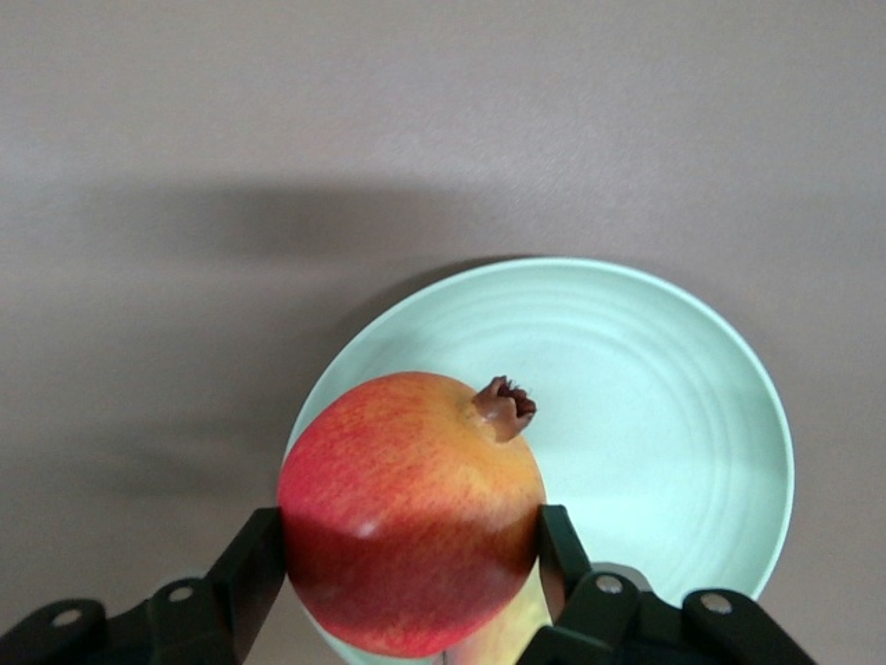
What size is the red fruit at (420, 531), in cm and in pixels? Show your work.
True size ≈ 7.1 cm
Edge pixels: (311, 422), (500, 611)
Apparent size = √((500 - 311)² + (611 - 422)²) = 267 px
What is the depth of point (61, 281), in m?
0.231
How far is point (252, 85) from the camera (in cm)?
21.5
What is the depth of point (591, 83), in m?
0.220
